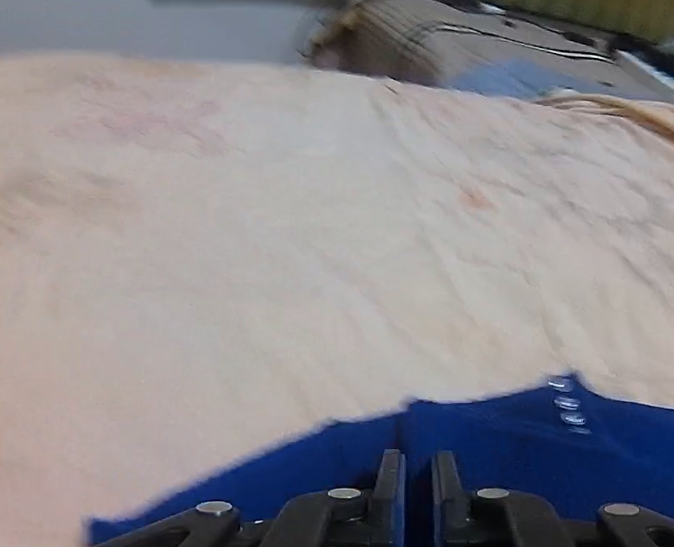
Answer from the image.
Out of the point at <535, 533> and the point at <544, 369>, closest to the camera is the point at <535, 533>.
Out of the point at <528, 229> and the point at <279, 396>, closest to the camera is the point at <279, 396>.
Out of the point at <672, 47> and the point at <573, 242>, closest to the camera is the point at <573, 242>.
